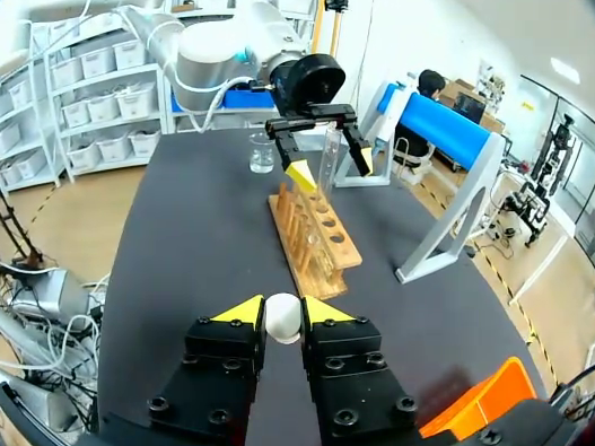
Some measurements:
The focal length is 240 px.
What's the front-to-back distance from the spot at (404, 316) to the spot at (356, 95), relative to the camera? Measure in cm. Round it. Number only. 212
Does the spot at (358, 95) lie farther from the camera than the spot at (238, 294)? Yes
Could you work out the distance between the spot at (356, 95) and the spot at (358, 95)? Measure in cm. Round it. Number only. 3
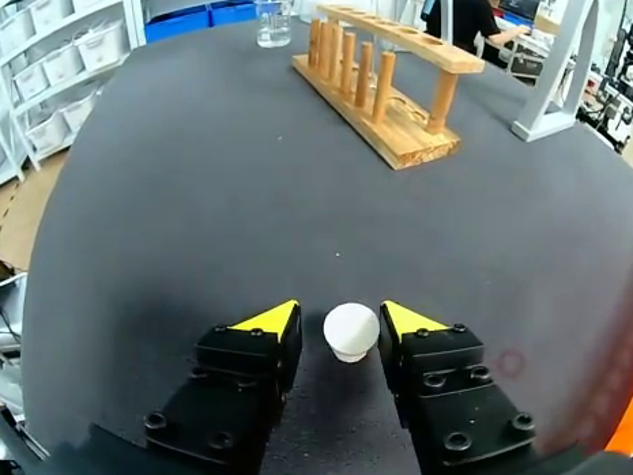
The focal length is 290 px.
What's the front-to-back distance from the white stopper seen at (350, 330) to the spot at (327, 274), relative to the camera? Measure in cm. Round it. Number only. 5
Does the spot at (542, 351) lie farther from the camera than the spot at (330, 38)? No
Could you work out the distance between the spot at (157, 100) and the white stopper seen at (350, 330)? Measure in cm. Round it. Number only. 34
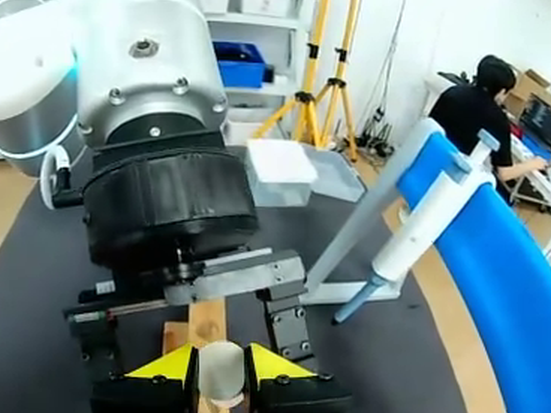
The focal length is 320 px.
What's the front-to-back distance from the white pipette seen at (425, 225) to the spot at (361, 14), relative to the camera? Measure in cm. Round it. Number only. 174
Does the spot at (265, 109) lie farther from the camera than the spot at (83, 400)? Yes
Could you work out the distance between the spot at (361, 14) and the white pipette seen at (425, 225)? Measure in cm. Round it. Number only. 232
